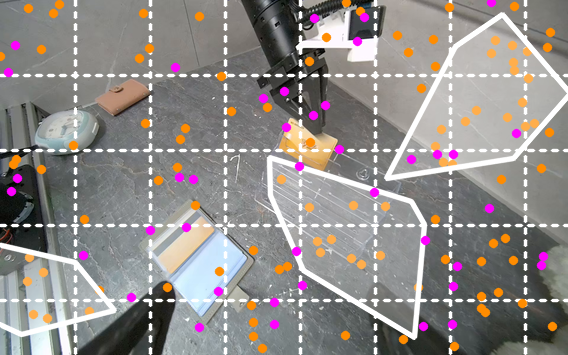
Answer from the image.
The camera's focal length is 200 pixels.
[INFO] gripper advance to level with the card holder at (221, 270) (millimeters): 151
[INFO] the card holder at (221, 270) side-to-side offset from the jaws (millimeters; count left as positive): 82
